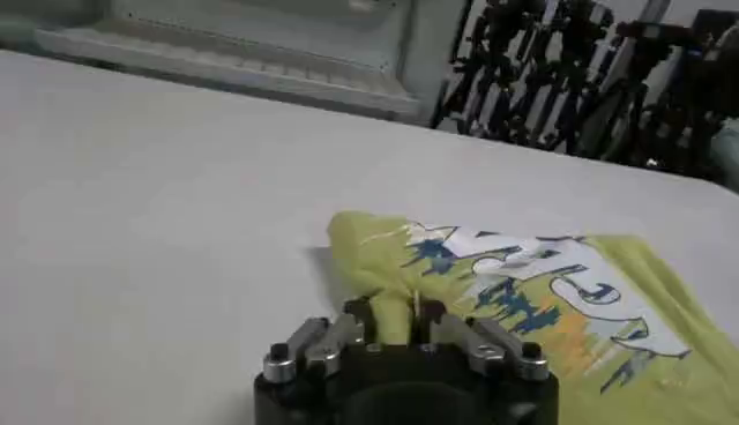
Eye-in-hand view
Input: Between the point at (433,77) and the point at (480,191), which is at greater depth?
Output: point at (433,77)
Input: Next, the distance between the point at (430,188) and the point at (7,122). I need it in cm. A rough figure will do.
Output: 40
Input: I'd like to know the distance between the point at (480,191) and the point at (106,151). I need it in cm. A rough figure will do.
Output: 38
